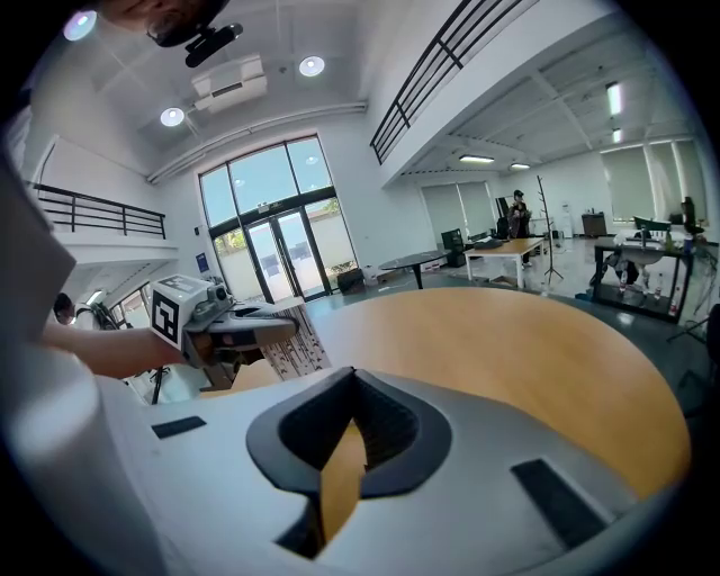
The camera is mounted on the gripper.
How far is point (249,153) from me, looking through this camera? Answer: Somewhere near 3.30 m.
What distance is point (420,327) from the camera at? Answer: Estimated at 0.40 m.
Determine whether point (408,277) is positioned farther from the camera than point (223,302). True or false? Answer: True.
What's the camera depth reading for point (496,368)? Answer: Point (496,368) sits about 0.20 m away.
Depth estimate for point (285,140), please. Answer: Somewhere near 3.39 m.
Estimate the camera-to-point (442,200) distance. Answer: Roughly 4.42 m.
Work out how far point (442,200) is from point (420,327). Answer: Just about 5.43 m.
